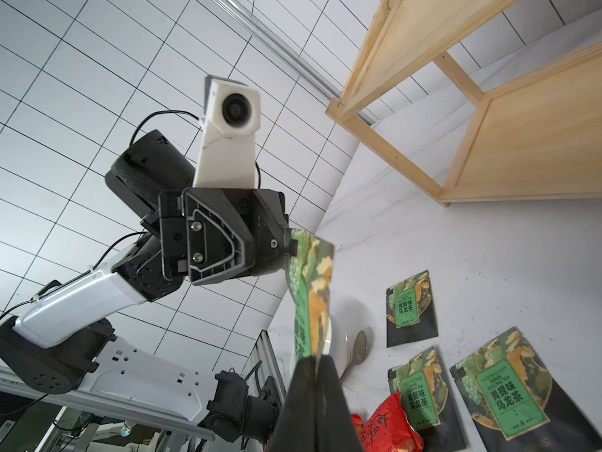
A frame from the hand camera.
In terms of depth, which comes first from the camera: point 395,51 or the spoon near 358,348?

point 395,51

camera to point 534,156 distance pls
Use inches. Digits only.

10.7

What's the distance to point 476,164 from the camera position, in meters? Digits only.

0.340

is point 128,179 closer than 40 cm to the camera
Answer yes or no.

yes

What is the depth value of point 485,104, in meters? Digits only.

0.371

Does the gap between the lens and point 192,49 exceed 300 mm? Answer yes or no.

yes

